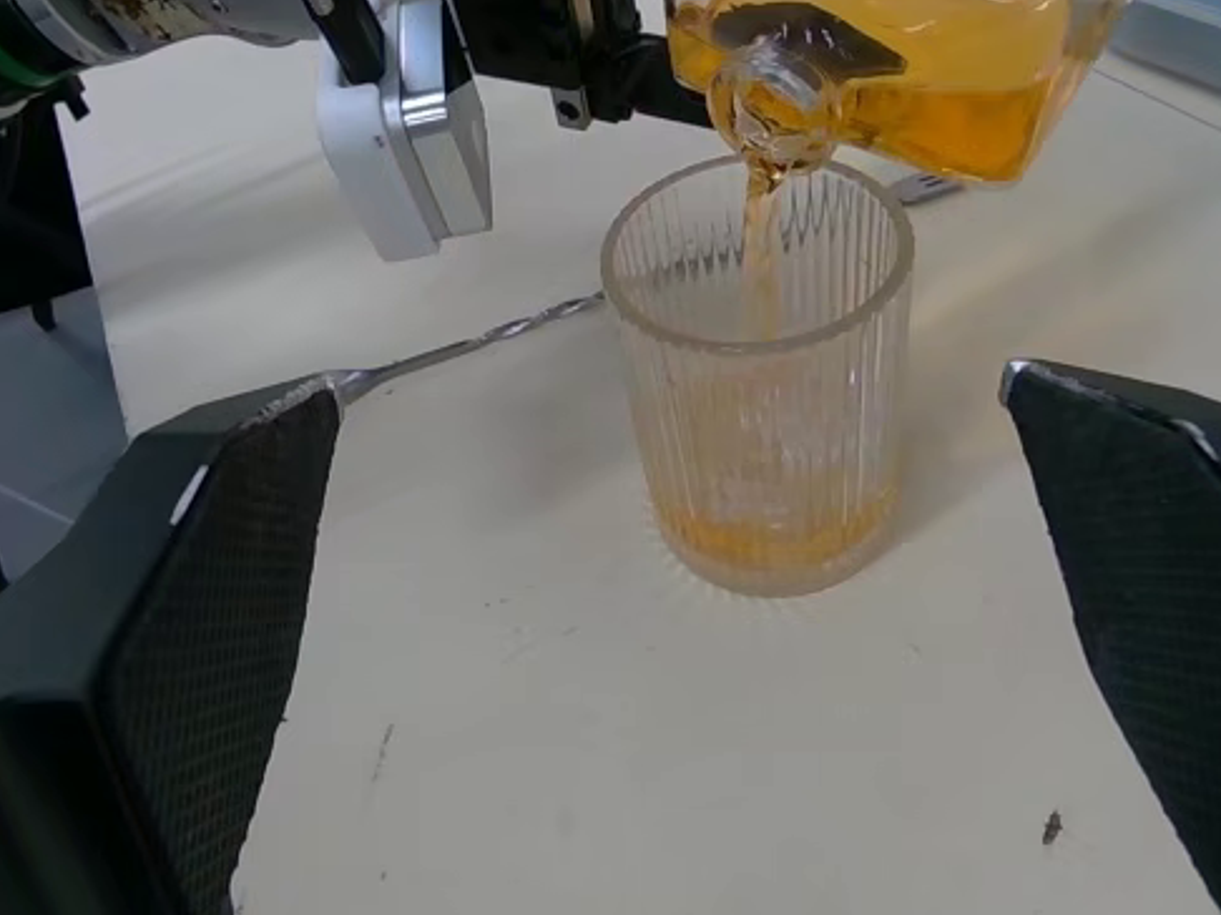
Operator: Does the ribbed tumbler measure less than 3.8 centimetres from side to side?
Robot: No
Operator: Along its longest axis, how long is the ribbed tumbler?
Robot: About 10.5 centimetres, I think.
